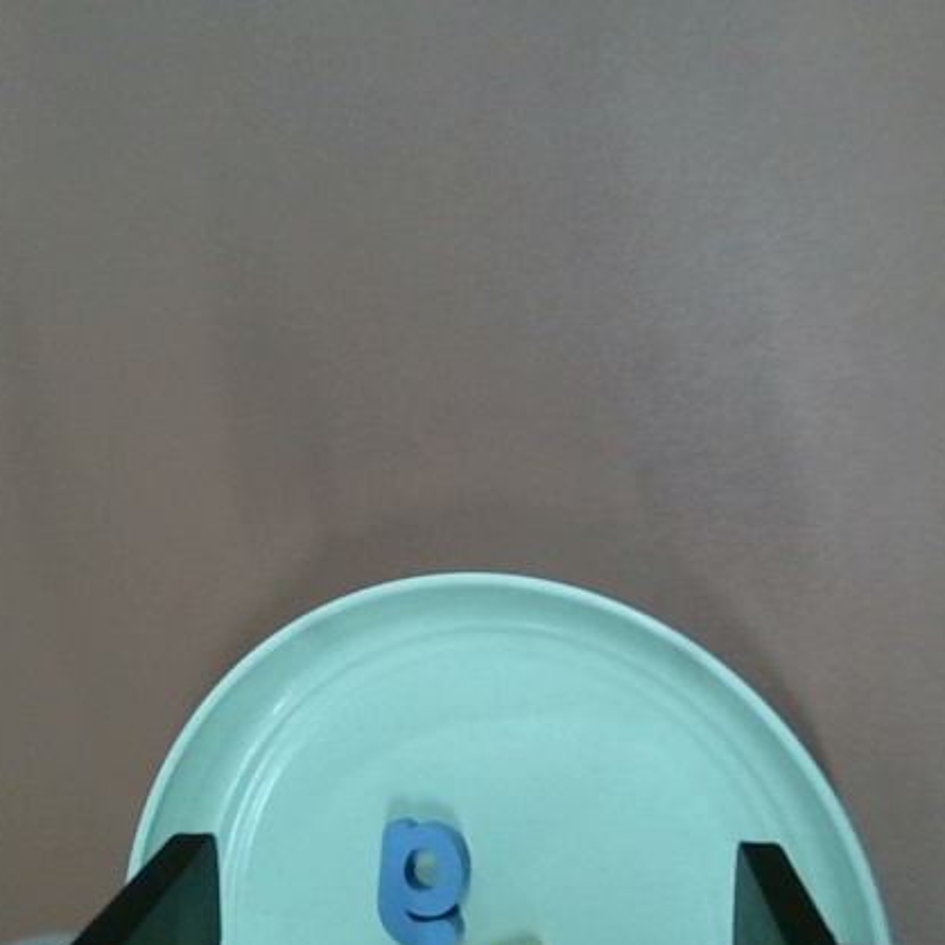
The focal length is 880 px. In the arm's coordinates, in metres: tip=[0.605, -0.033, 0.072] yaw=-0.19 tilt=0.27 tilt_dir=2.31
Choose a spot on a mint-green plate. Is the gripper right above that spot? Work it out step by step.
Mint-green plate: at (518, 711)
Spot straight below the gripper: (556, 802)
Error right in the picture ≈ -0.010 m
Error up in the picture ≈ 0.025 m
Picture right, in the arm's axes = (cos(yaw), sin(yaw)) = (cos(-0.19), sin(-0.19)) = (0.982, -0.189)
Picture up, in the arm's axes = (-sin(yaw), cos(yaw)) = (0.189, 0.982)
Move = error right * picture right + error up * picture up = -0.010 * (0.982, -0.189) + 0.025 * (0.189, 0.982) = (-0.005, 0.026) m
New position = tip + move = (0.605, -0.033) + (-0.005, 0.026) = (0.600, -0.007) m
Distance to move = sqrt((-0.005)^2 + 0.026^2) = 0.026 m
Lined up (within 0.02 m)? 0.026 >= 0.02, so no
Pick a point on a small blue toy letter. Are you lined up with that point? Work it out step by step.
Small blue toy letter: at (419, 903)
Spot straight below the gripper: (556, 802)
Error right in the picture ≈ -0.037 m
Error up in the picture ≈ -0.026 m
Picture right, in the arm's axes = (cos(yaw), sin(yaw)) = (cos(-0.19), sin(-0.19)) = (0.982, -0.189)
Picture up, in the arm's axes = (-sin(yaw), cos(yaw)) = (0.189, 0.982)
Move = error right * picture right + error up * picture up = -0.037 * (0.982, -0.189) + (-0.026) * (0.189, 0.982) = (-0.041, -0.019) m
New position = tip + move = (0.605, -0.033) + (-0.041, -0.019) = (0.564, -0.052) m
Distance to move = sqrt((-0.041)^2 + (-0.019)^2) = 0.045 m
Lined up (within 0.02 m)? 0.045 >= 0.02, so no
